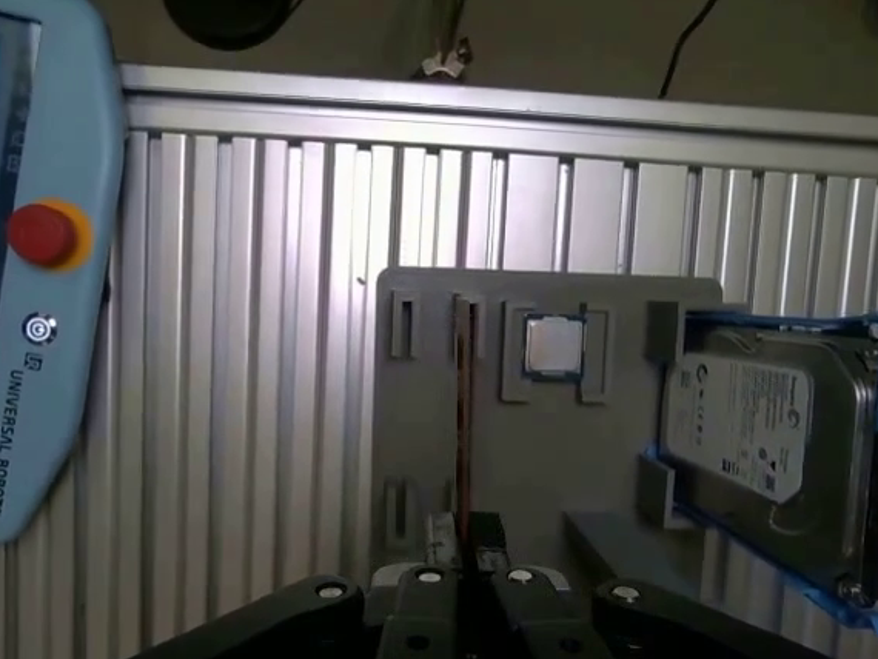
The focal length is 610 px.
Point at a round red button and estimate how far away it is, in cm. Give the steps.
Pixel: (43, 237)
Endpoints: (29, 260), (55, 208)
Size in pixels = sqrt((55 - 29)^2 + (260 - 208)^2) = 58 px
Real size: about 2.9 cm
Depth = focal length * real size / size in pixels = 610 * 2.9 / 58 = 30.5 cm
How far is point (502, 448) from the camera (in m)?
0.36
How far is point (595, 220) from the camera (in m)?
0.36
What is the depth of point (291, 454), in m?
0.36
